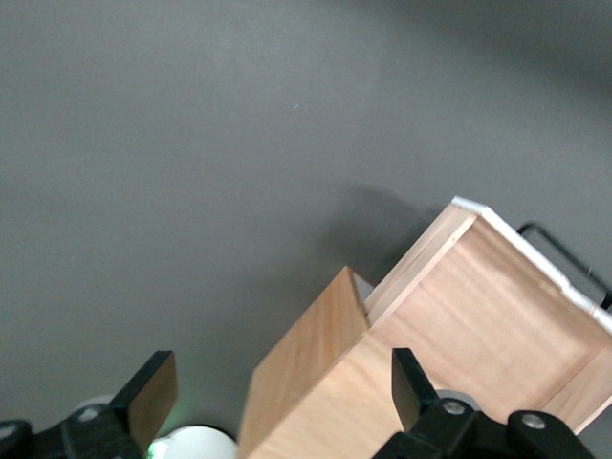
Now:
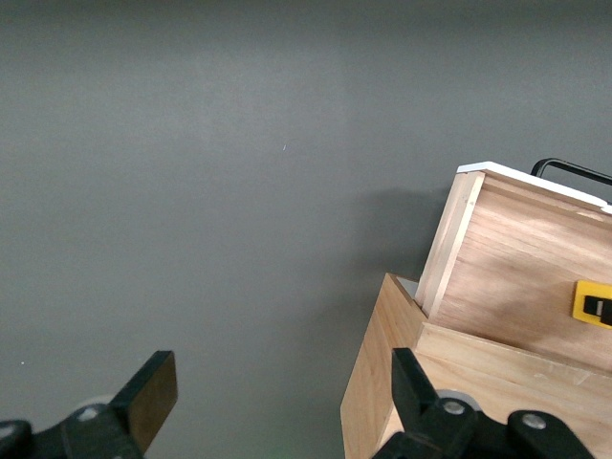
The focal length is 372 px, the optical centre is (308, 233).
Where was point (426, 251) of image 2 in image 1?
[392, 261]
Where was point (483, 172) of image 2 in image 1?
[476, 215]
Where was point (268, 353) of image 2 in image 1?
[205, 298]
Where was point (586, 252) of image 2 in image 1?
[530, 318]
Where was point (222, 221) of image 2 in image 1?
[205, 155]
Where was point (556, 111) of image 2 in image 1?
[561, 177]
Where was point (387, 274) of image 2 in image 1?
[346, 268]
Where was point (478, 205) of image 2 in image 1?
[458, 242]
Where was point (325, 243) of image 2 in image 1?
[299, 216]
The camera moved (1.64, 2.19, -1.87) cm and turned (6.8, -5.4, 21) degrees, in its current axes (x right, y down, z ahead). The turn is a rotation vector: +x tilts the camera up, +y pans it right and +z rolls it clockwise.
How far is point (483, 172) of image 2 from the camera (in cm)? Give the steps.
Match in image 1: (476, 215)
Lens distortion: small
Without the rotation = (476, 215) rotated by (-6.8, 5.4, -21) degrees = (507, 191)
Disparity in x = 507 - 483 = 24 px
Pixels from centre = 507 - 308 = 199 px
Depth = (focal length · move right - pixels from centre · move ahead) / disparity = (372 · 1.64 - 199 · (-1.87)) / 24 = (610.08 - (-372.13)) / 24 = 982.21 / 24 = 40.9 cm
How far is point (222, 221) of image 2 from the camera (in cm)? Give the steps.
Match in image 1: (205, 155)
Lens distortion: small
Without the rotation = (205, 155) rotated by (-6.8, 5.4, -21) degrees = (230, 235)
Disparity in y = 235 - 221 = 14 px
Pixels from centre = 235 - 233 = 2 px
Depth = (focal length · move down - pixels from centre · move ahead) / disparity = (372 · 2.19 - 2 · (-1.87)) / 14 = (814.68 - (-3.74)) / 14 = 818.42 / 14 = 58.5 cm
